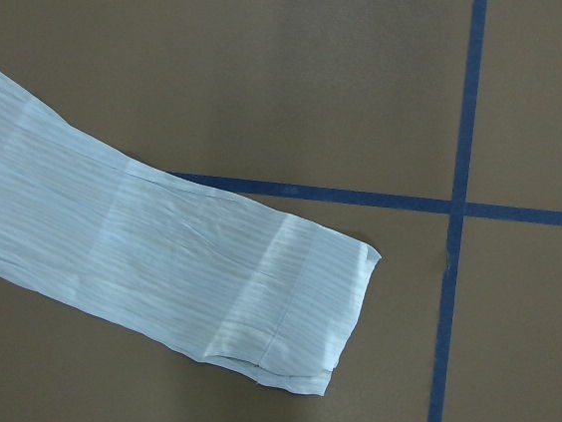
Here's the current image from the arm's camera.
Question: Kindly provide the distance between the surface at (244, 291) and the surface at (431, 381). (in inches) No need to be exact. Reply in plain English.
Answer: Straight-line distance, the surface at (244, 291) to the surface at (431, 381): 6 inches.

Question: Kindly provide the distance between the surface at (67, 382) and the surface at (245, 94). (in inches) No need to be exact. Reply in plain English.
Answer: Straight-line distance, the surface at (67, 382) to the surface at (245, 94): 10 inches.

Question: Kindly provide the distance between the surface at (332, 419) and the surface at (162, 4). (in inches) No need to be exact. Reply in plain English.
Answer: Straight-line distance, the surface at (332, 419) to the surface at (162, 4): 13 inches.

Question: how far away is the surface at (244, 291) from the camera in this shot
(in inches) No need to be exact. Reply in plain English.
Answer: From the lens, the surface at (244, 291) is about 13 inches away.

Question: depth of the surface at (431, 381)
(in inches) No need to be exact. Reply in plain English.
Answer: From where the picture was taken, the surface at (431, 381) is about 13 inches away.

